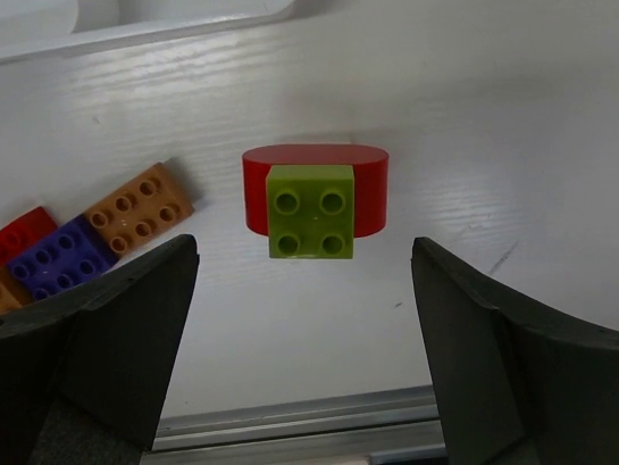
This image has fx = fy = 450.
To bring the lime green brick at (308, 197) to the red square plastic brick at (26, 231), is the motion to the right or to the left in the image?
Left.
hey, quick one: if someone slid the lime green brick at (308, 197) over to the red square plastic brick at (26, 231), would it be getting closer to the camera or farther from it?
Farther.
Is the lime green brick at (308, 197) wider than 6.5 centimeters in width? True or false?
False.
